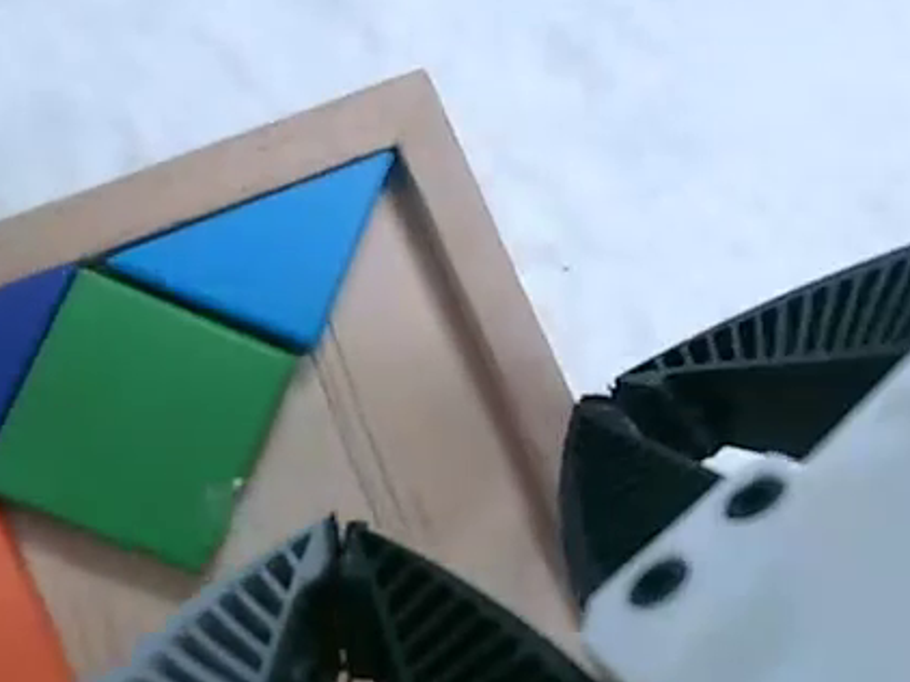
**Can you tell whether the green square at <139, 413> is broader than 5 cm? Write 1 for yes and 0 for no.**
0

**How far apart, point to point, are the green square at <139, 413> and the light blue triangle at <268, 247>? In centimetres, please. Just the number.**
3.4

**Need depth of the green square at <139, 413> from the camera. In centimetres, please. Just the number.**
15.2

**From where this photo was taken, how far away is the square wooden tray at <473, 247>? In centimetres, please. Just the number.**
17.1

